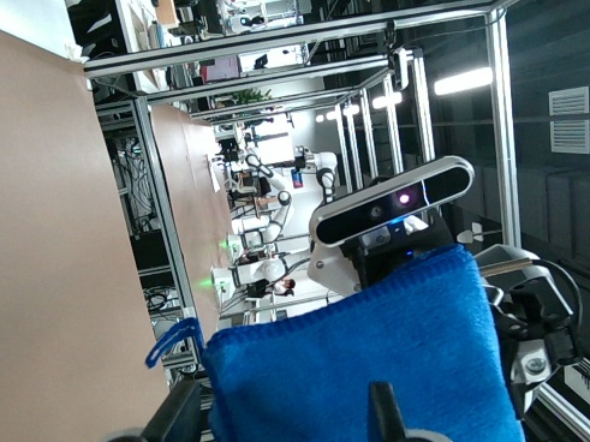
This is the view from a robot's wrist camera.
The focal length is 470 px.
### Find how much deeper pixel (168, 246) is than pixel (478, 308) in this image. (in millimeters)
1861 mm

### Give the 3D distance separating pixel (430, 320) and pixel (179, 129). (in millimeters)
2563 mm

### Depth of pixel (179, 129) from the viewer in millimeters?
2587 mm

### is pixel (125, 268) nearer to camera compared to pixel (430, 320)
no

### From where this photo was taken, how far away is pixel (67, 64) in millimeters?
1200 mm

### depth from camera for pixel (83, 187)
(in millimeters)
1134 mm

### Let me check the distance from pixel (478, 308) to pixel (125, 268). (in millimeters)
1250 mm

